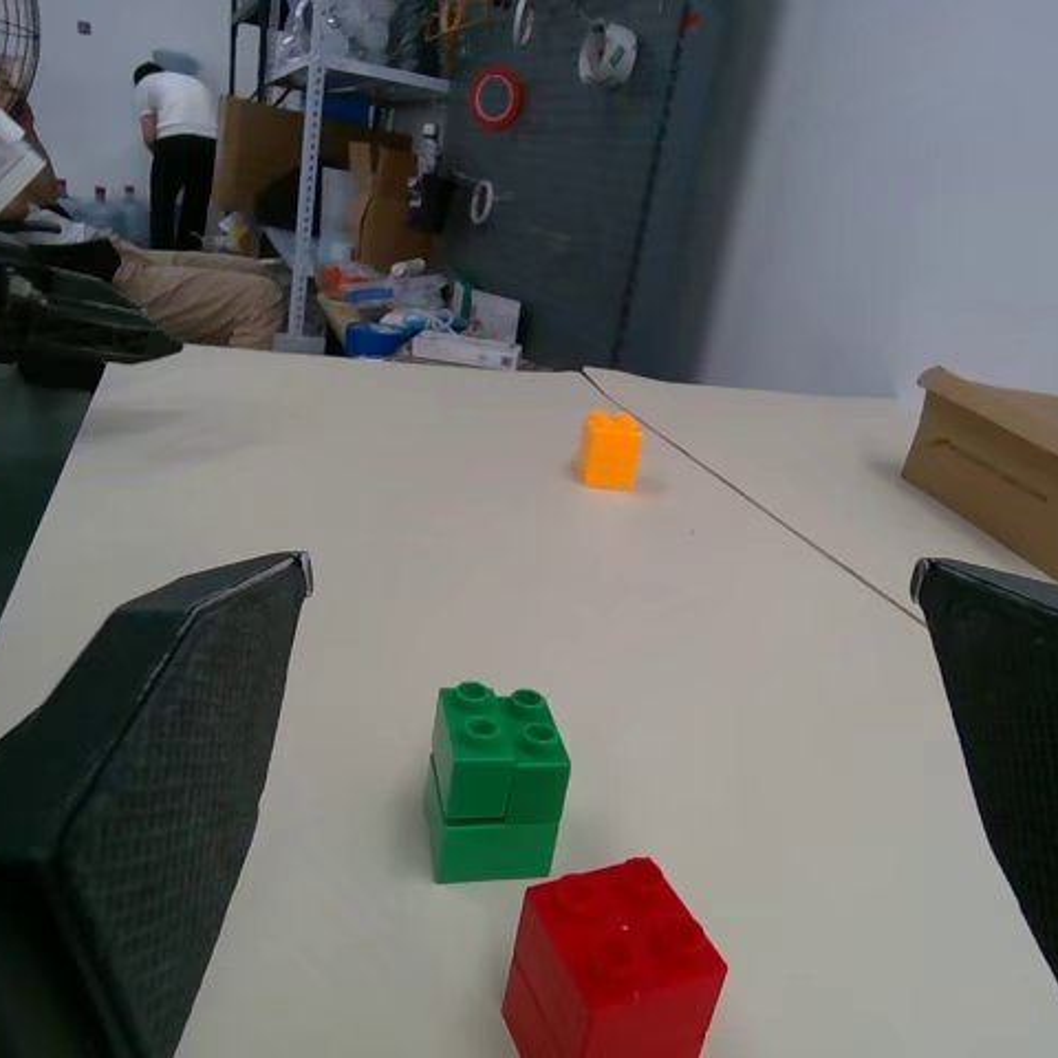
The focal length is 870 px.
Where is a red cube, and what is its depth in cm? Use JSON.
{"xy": [611, 966], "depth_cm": 16.3}
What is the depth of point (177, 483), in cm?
42.4
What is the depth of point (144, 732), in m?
0.063
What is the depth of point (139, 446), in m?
0.461
